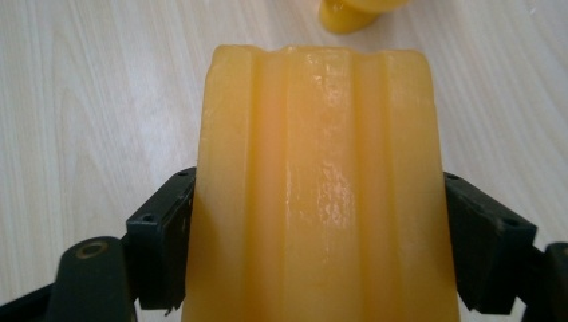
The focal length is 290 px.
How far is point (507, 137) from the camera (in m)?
0.176
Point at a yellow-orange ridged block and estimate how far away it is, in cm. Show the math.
Location: (320, 238)
Edges: (197, 183), (442, 183)
Apparent size = 442 - 197 = 245 px
Physical size ≈ 6.3 cm
Depth = focal length × physical size / apparent size = 290 × 6.3 / 245 = 7.5 cm
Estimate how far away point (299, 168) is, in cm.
7.3
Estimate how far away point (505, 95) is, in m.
0.181
